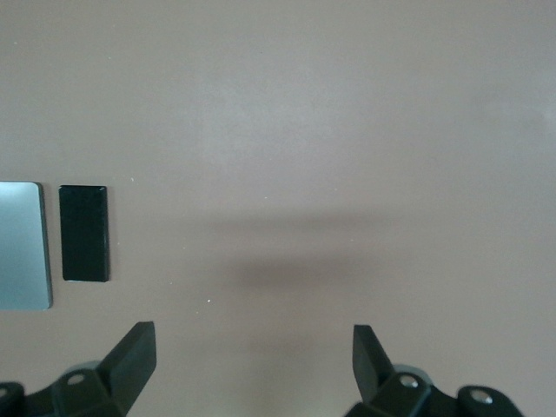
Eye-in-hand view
What is the longest measurement of the black phone, in cm?
I'd guess 15.5 cm.
